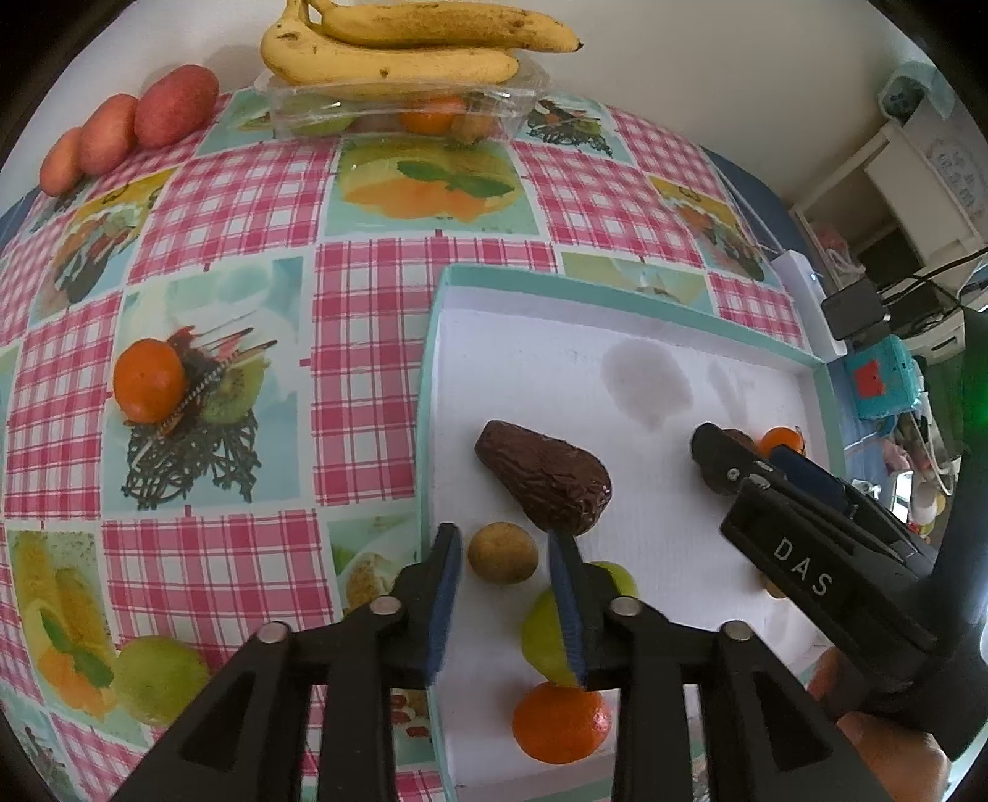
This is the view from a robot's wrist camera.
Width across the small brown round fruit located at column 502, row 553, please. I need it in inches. 0.9
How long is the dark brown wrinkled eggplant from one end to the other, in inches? 2.1
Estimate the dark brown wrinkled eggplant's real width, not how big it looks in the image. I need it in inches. 1.1
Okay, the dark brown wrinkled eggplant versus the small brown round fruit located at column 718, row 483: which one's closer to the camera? dark brown wrinkled eggplant
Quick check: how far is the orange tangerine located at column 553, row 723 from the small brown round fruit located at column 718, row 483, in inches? 5.2
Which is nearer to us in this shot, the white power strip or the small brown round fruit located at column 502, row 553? small brown round fruit
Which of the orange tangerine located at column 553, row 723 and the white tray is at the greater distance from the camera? white tray
